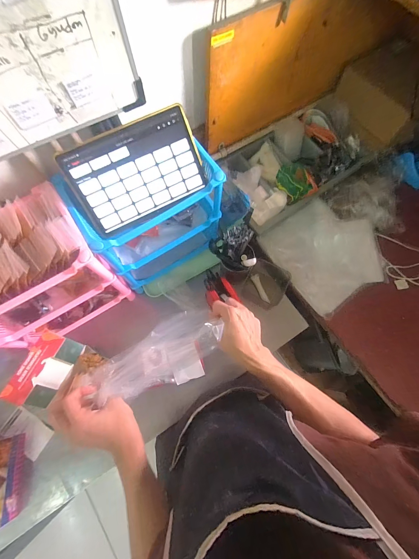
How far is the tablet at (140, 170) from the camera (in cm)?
49.6
